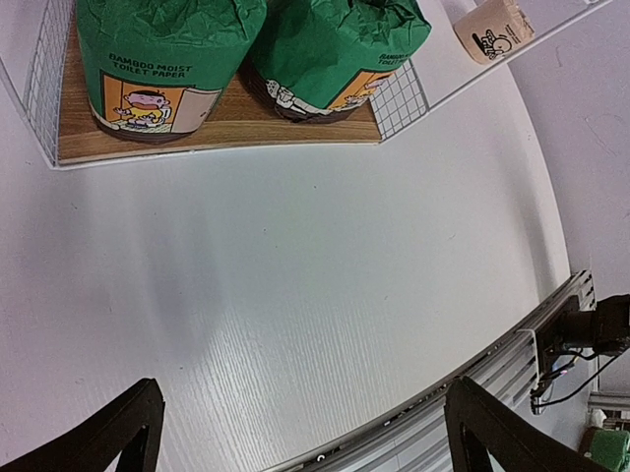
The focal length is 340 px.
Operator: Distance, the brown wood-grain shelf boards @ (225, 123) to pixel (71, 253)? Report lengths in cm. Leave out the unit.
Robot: 15.4
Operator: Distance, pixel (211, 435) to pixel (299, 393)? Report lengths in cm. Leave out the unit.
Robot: 7.9
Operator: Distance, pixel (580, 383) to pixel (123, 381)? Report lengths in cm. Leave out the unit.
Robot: 79.2
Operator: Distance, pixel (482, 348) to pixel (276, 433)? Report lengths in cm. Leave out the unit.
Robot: 27.4
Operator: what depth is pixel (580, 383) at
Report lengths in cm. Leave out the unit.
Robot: 48.7
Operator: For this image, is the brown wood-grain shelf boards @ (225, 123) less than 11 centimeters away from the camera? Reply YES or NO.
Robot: NO.
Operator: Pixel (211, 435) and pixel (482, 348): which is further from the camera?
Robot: pixel (482, 348)
